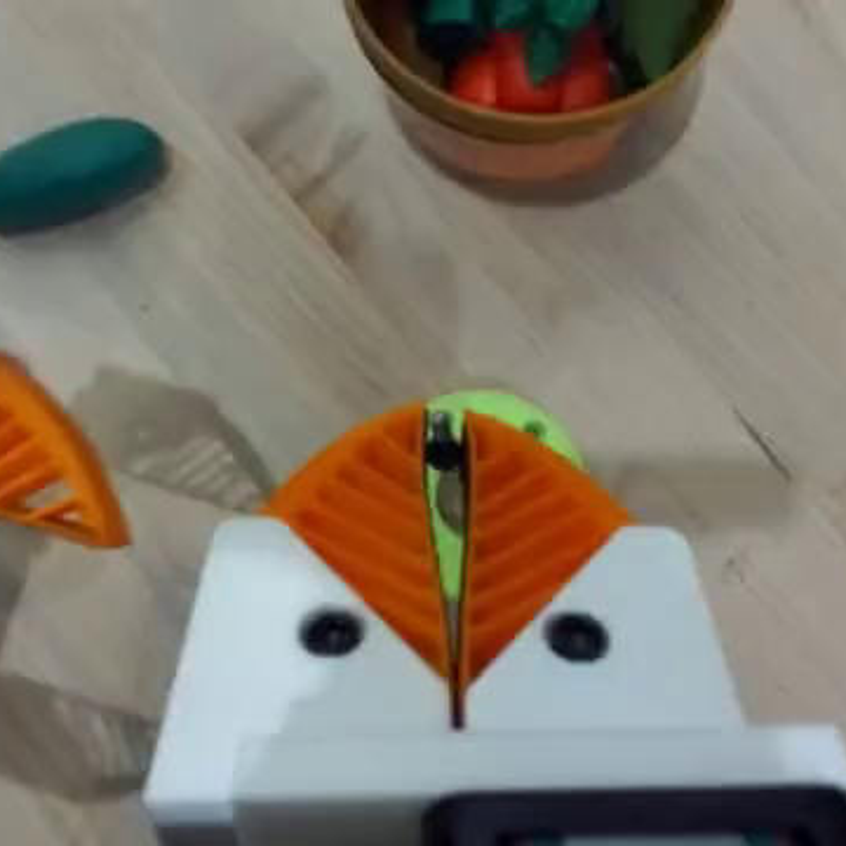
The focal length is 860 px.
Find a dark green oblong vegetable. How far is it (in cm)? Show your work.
Position in the image: (64, 172)
Endpoints: (45, 130), (80, 219)
Span in pixels = sqrt((80 - 45)^2 + (219 - 130)^2) = 96 px
Actual span ≈ 3.8 cm
Distance = focal length * actual span / span in pixels = 860 * 3.8 / 96 = 34.0 cm
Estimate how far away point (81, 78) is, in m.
0.39
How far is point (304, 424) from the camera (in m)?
0.38
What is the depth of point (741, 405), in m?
0.37
